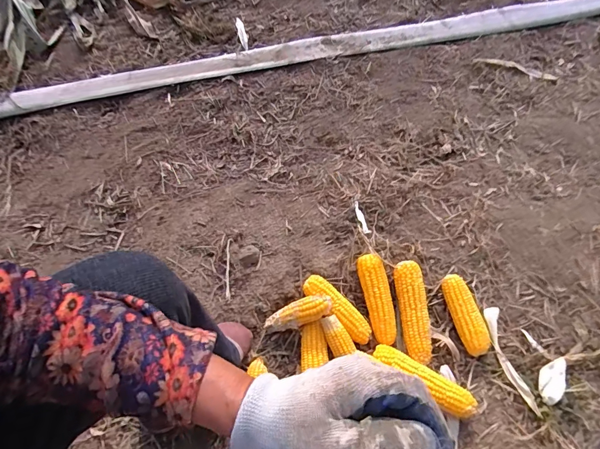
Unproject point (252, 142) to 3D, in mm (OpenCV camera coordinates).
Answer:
(-128, -221, 1022)

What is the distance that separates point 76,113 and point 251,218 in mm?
649

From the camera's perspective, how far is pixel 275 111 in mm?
1083

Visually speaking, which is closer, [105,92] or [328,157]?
[328,157]

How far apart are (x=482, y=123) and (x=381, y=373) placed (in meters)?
1.006

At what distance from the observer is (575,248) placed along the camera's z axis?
82.4cm

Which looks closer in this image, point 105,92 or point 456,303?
point 456,303

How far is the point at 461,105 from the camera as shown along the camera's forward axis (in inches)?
42.98

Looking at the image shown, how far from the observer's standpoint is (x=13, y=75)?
117.5cm

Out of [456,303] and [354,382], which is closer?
[354,382]

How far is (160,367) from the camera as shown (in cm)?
26.5

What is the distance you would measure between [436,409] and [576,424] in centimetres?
64.0

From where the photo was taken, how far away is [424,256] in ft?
2.664

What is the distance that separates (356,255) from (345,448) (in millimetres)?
588

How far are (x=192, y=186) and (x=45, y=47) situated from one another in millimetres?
830

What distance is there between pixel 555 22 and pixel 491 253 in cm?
95.6

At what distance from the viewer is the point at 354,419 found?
238mm

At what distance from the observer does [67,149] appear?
3.397ft

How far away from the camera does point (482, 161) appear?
986 mm

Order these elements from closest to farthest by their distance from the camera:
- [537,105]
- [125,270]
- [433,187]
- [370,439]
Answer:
[370,439] < [125,270] < [433,187] < [537,105]

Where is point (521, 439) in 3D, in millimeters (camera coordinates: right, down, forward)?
(386, 376, 659)

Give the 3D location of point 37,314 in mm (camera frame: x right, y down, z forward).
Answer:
(-187, 64, 269)

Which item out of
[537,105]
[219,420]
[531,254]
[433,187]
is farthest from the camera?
[537,105]
